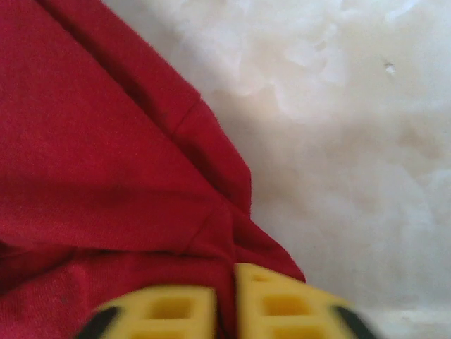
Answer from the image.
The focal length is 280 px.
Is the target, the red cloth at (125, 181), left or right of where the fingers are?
To center on the red cloth, the arm must translate left.

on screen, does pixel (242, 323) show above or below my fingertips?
Pixel (242, 323) appears below the fingertips in the image.

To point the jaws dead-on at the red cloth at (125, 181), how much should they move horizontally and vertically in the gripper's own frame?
To center the red cloth at (125, 181) on the tool axis, the gripper moves 0.034 m left and 0.029 m up.

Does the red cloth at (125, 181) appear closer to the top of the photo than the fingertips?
Yes.

